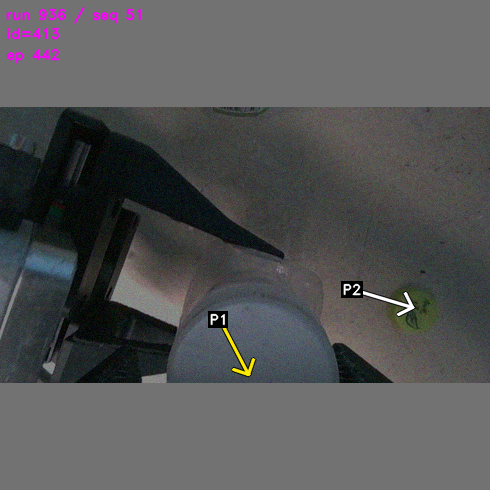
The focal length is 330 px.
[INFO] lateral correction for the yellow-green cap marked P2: Right
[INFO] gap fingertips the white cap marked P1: 2.2 cm
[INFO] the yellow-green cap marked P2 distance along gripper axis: 11.2 cm
